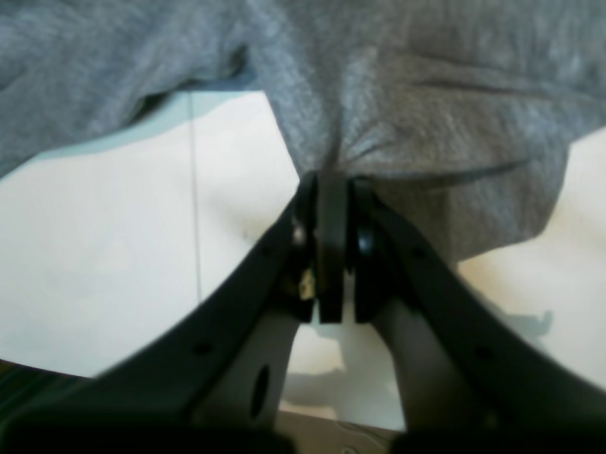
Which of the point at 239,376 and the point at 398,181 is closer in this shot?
the point at 239,376

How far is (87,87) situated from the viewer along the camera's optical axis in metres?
0.18

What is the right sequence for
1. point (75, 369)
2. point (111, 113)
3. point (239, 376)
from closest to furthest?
point (239, 376) < point (111, 113) < point (75, 369)

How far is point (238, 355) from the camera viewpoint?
0.196 ft

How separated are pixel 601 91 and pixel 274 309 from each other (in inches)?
6.00

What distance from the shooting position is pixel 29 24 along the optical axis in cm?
17.8

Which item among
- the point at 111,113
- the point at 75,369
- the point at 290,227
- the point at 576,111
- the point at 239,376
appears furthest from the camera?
the point at 75,369

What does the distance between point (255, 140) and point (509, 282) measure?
0.534 feet

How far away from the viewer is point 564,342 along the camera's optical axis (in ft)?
0.62

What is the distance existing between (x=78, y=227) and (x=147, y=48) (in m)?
0.13

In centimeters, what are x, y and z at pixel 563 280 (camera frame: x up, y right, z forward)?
(-3.0, 14.6, 17.8)

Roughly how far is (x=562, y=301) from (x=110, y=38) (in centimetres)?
26.9

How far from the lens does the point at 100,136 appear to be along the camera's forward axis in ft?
0.69

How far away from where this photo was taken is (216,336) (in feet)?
0.21

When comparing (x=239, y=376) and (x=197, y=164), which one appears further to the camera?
(x=197, y=164)

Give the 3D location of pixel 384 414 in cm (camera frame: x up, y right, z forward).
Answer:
(-12.6, 5.5, 22.7)

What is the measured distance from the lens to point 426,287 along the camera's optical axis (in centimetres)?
7.1

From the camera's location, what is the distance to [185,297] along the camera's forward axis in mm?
234

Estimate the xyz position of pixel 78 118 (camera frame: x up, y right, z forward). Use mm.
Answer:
(54, -111, 185)

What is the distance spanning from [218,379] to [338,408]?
0.685ft

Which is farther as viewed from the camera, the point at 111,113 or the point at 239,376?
the point at 111,113

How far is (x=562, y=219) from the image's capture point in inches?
6.66

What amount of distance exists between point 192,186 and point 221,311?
0.15m
